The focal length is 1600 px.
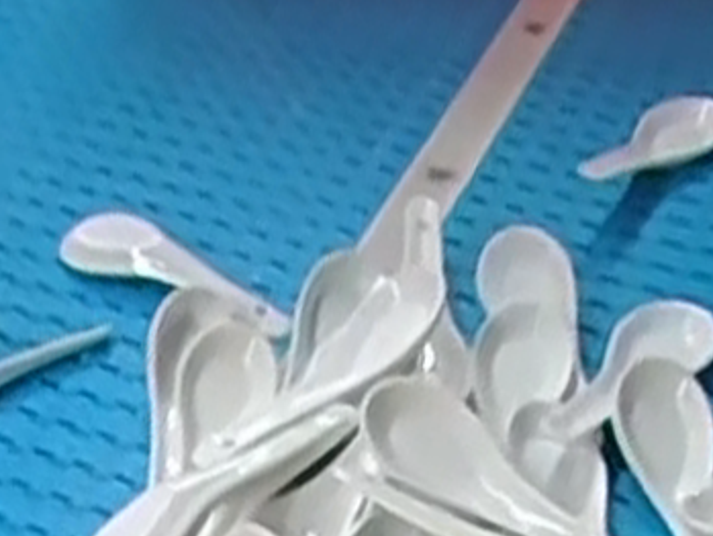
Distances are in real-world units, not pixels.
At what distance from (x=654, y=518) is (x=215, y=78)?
0.390 m

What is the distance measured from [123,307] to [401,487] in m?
0.194

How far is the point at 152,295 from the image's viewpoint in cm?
73.6

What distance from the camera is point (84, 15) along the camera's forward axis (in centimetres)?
95.0

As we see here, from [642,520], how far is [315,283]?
0.576 ft

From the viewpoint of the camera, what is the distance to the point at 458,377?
2.270 feet

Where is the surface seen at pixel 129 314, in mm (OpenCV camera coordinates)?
(-104, 21, 730)

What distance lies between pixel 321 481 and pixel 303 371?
0.092m

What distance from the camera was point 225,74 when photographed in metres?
0.907

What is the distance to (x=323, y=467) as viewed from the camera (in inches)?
23.62

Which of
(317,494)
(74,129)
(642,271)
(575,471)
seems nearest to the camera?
(317,494)

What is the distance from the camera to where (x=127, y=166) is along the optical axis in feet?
2.708

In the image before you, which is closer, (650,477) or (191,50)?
(650,477)

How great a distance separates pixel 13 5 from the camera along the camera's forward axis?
965 mm

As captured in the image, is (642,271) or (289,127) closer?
(642,271)

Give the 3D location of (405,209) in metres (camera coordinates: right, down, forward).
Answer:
(0.022, -0.027, 0.740)

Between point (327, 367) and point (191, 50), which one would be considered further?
point (191, 50)

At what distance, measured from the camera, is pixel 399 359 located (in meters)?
0.652

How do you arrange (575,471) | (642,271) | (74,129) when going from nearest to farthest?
(575,471), (642,271), (74,129)

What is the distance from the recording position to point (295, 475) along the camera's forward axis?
1.972 ft

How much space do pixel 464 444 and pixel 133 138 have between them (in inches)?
12.09

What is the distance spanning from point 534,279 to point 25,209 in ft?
0.861

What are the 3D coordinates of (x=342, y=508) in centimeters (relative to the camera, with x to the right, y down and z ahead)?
(-0.5, 8.8, 59.2)
